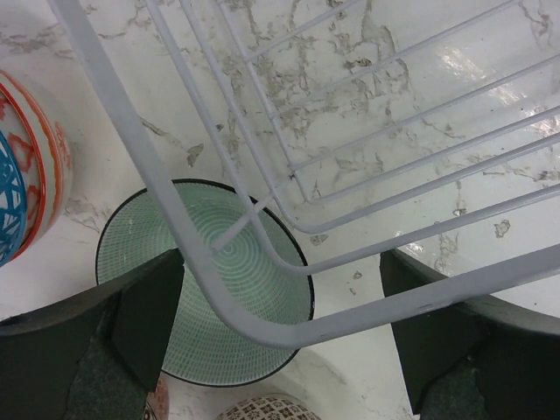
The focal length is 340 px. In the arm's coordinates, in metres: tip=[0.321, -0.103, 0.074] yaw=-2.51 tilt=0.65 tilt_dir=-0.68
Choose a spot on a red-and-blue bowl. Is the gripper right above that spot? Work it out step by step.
Red-and-blue bowl: pixel (26, 175)
Going straight down, the gripper lands at: (302, 216)
Offset right in the image ~ -0.114 m
Offset up in the image ~ 0.034 m
Image right, in the arm's axes = (cos(yaw), sin(yaw)) = (cos(-2.51), sin(-2.51)) = (-0.807, -0.590)
Image up, in the arm's axes = (-sin(yaw), cos(yaw)) = (0.590, -0.807)
Move = offset right * image right + offset up * image up = -0.114 * (-0.807, -0.590) + 0.034 * (0.590, -0.807) = (0.112, 0.040) m
Target = tip + move = (0.321, -0.103) + (0.112, 0.040) = (0.433, -0.063) m
Length of the move = sqrt(0.112**2 + 0.040**2) = 0.119 m
Lined up (within 0.02 m)? 0.119 >= 0.02, so no
